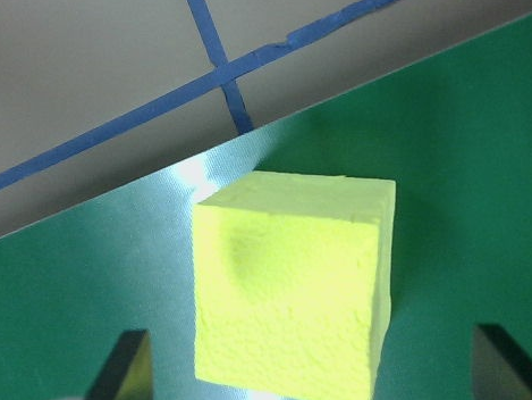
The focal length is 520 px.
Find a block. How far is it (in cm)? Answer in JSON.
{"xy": [293, 247], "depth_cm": 16.1}
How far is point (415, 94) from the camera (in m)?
0.20
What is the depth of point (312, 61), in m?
0.28
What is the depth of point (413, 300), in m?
0.21
